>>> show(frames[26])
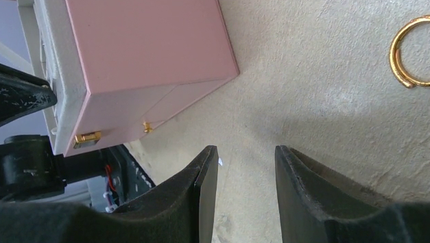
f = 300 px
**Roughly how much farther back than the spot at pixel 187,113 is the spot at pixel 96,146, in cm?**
4.9

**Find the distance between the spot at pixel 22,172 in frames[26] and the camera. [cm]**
41.6

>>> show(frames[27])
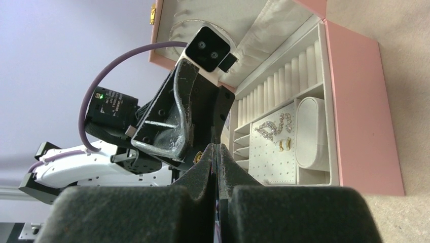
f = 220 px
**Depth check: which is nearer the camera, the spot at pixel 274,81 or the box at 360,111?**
box at 360,111

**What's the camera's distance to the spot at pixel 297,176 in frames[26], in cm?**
9.7

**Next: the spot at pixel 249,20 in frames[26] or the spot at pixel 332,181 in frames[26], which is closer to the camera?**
spot at pixel 332,181 in frames[26]

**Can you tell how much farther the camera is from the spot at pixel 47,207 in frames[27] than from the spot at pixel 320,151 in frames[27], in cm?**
67.2

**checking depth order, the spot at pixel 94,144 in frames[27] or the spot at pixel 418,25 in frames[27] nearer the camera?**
spot at pixel 418,25 in frames[27]

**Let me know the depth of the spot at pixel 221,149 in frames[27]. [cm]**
12.9

